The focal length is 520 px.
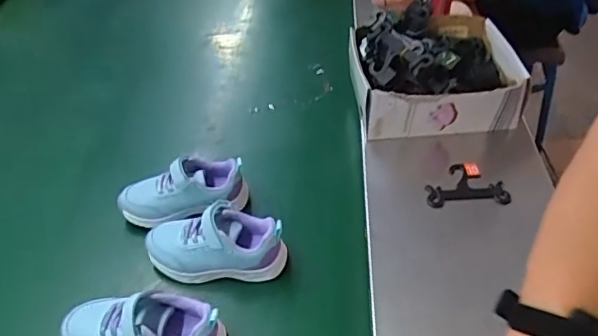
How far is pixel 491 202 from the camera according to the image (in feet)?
2.127

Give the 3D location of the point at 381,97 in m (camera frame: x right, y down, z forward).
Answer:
(0.110, -0.094, 0.692)

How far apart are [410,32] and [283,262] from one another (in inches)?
16.05

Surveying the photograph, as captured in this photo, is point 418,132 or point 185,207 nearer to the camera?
point 185,207

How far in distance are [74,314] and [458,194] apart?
466 mm

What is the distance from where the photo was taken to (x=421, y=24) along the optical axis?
2.553ft

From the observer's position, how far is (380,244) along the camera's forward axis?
1.948 ft

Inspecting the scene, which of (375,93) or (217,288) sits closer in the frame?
(217,288)

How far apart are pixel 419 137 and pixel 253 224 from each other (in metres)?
0.286

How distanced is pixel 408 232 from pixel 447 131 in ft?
0.652

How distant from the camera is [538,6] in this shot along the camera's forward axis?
1087 millimetres

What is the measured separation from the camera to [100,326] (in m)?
0.517

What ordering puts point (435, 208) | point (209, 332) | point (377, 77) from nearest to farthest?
point (209, 332), point (435, 208), point (377, 77)

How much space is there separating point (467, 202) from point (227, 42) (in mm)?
594

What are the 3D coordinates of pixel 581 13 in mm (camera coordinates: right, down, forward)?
(664, -362, 1212)

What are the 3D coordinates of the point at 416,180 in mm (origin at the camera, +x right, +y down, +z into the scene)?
(170, 18, 746)

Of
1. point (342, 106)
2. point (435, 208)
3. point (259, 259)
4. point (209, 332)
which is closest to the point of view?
point (209, 332)

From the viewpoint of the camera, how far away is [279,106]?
87.1 centimetres

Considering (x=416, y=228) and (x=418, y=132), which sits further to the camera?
(x=418, y=132)

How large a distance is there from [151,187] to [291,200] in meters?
0.182

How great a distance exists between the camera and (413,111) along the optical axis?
2.296 feet

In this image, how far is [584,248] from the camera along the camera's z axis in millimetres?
360

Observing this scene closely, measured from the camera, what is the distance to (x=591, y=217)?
0.361m
